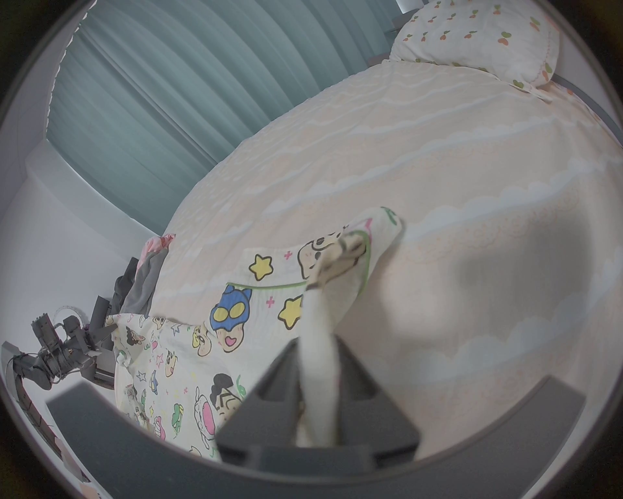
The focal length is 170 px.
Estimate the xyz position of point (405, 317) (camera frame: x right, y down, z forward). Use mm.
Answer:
(48, 34, 75)

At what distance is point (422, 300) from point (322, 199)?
0.391 ft

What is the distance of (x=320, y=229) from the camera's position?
0.454 feet

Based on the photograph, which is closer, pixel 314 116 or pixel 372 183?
pixel 372 183

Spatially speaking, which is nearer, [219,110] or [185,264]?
[185,264]

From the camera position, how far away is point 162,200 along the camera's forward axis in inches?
56.29

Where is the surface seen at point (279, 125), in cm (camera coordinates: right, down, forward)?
(-11.8, -45.8, 52.9)

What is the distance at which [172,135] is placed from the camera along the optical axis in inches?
36.20

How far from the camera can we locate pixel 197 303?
18.7 centimetres

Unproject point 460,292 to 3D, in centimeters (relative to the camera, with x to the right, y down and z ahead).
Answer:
(7.4, 2.1, 6.5)

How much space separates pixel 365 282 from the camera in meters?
0.091

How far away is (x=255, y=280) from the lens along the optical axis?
14.1cm

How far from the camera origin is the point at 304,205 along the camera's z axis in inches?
6.49

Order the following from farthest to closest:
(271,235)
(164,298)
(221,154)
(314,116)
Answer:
(221,154), (314,116), (164,298), (271,235)

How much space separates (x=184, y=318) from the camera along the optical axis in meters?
0.190

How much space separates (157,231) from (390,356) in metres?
2.841

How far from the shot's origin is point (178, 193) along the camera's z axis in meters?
1.396

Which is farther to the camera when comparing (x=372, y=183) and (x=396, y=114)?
(x=396, y=114)

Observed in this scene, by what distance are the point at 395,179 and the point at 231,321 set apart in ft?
0.596

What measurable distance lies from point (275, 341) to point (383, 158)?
17.7 centimetres

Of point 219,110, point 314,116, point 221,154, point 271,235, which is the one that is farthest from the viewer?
point 221,154

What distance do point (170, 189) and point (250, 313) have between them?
195.0 centimetres

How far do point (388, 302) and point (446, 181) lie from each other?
9.7cm
